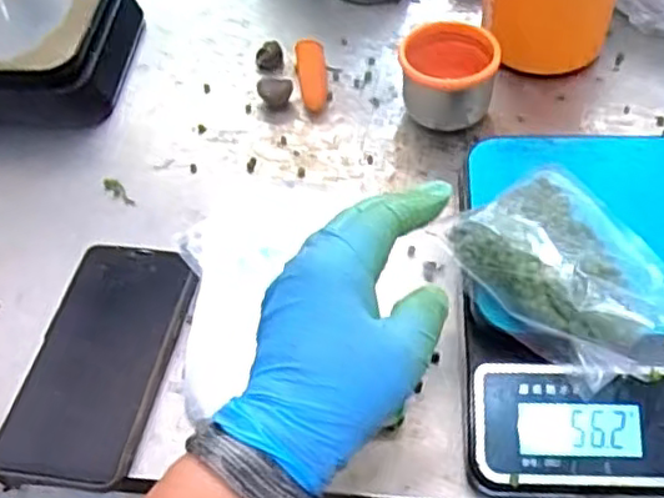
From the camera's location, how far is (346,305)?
0.31 meters

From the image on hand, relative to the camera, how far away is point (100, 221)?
524mm

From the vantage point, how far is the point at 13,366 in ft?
1.48

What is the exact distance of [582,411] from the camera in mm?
383

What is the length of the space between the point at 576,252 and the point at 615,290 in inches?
1.20

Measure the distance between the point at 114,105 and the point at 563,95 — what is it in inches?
13.55

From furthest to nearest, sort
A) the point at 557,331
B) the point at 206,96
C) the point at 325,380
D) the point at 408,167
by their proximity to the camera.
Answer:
1. the point at 206,96
2. the point at 408,167
3. the point at 557,331
4. the point at 325,380

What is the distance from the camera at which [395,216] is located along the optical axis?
34.4 centimetres

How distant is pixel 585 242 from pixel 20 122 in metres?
0.42

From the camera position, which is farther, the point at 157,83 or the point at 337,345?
the point at 157,83

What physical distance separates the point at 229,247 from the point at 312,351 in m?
0.20

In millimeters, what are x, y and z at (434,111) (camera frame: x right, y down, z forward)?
(75, -100, 545)

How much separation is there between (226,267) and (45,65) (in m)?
0.22

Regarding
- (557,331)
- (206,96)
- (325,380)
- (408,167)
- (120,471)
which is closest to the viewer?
(325,380)

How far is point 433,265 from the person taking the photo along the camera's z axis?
0.48 m

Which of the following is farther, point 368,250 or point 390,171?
point 390,171

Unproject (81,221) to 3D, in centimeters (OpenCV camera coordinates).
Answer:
(-17.1, -1.9, 52.4)

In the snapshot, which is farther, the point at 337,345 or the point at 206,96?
the point at 206,96

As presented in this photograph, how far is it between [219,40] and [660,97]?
360mm

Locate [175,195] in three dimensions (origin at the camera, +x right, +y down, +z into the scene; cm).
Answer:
(-10.9, -3.8, 53.4)

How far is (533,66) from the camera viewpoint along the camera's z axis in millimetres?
572

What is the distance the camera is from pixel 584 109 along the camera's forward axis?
560 millimetres

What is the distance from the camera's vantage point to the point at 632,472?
1.211 feet
